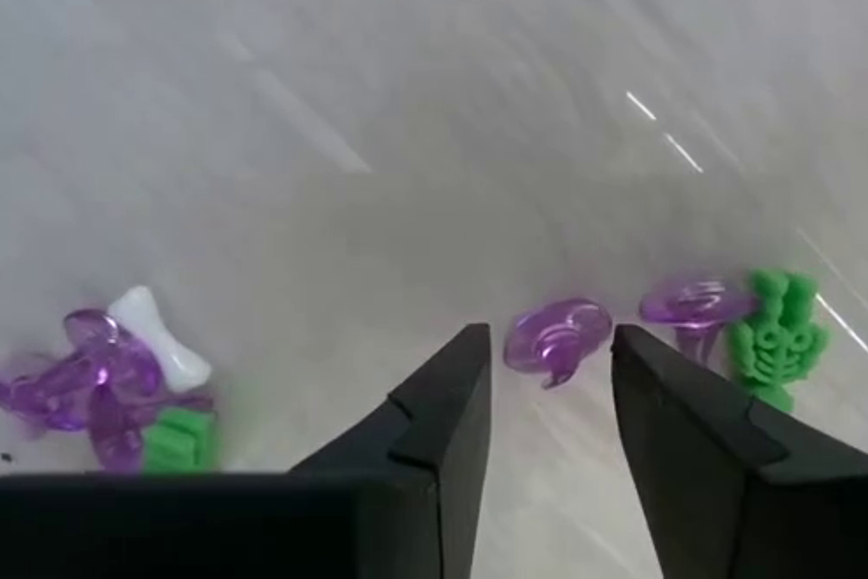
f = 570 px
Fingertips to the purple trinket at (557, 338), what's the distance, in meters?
Around 0.013 m, I'd say.
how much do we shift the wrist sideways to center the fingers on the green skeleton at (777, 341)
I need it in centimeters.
It's 4.2 cm right.
